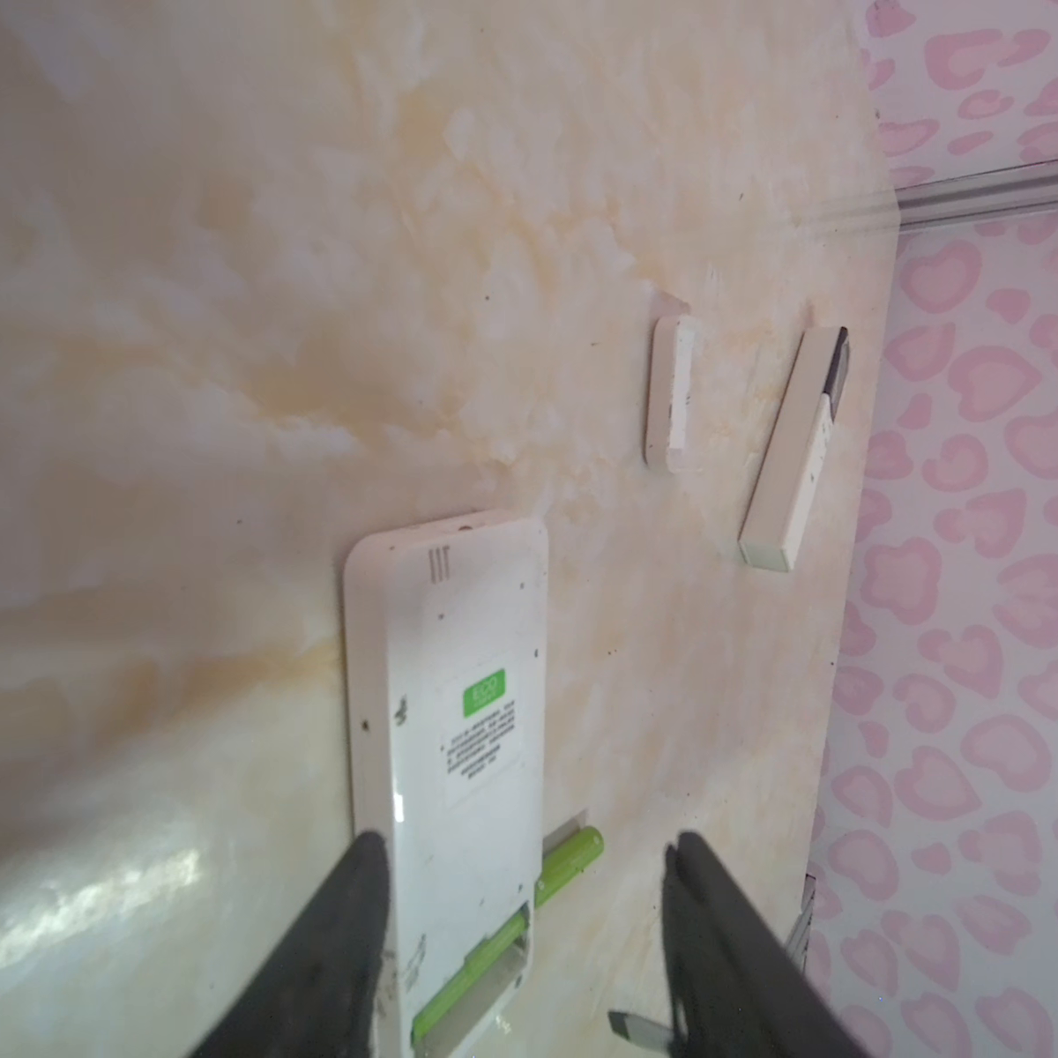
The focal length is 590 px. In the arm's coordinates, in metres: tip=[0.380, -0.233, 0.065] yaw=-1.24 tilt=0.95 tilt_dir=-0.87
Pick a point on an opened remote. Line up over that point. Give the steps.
Opened remote: at (448, 734)
Going straight down, the gripper lands at: (310, 752)
Error right in the image ~ 0.025 m
Error up in the image ~ -0.001 m
Image right, in the arm's axes = (cos(yaw), sin(yaw)) = (cos(-1.24), sin(-1.24)) = (0.325, -0.946)
Image up, in the arm's axes = (-sin(yaw), cos(yaw)) = (0.946, 0.325)
Move = error right * image right + error up * image up = 0.025 * (0.325, -0.946) + (-0.001) * (0.946, 0.325) = (0.007, -0.024) m
Goal = tip + move = (0.380, -0.233) + (0.007, -0.024) = (0.387, -0.257) m
Length of the move = sqrt(0.007**2 + (-0.024)**2) = 0.025 m
Lined up before moving (within 0.02 m)? 0.025 >= 0.02, so no
